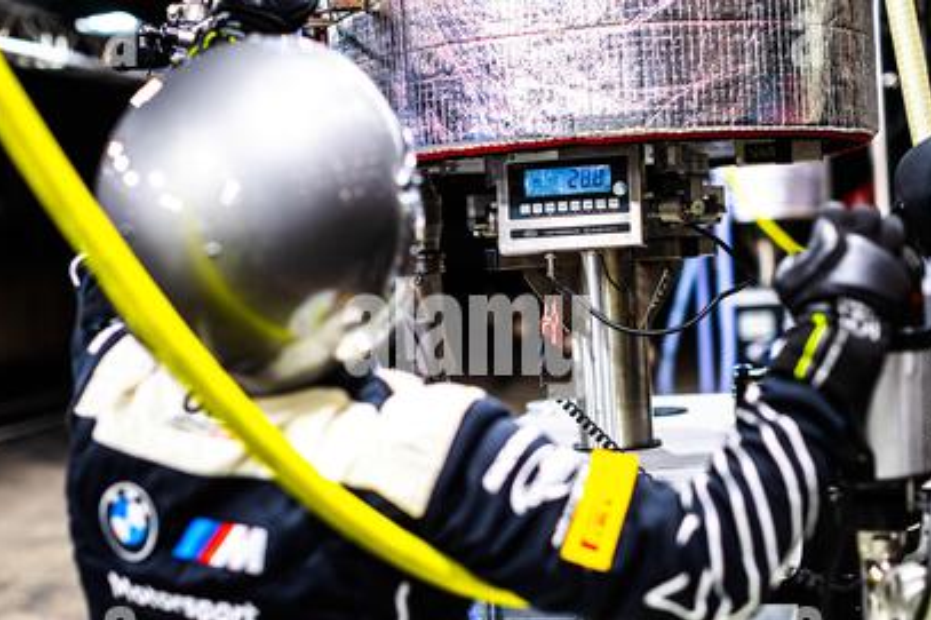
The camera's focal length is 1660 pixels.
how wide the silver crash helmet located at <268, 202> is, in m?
0.275
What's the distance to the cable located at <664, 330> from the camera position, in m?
2.144
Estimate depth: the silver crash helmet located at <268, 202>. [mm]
1318
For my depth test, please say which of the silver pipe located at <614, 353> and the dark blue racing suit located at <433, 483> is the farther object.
silver pipe
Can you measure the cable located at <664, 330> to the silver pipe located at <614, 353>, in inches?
4.5
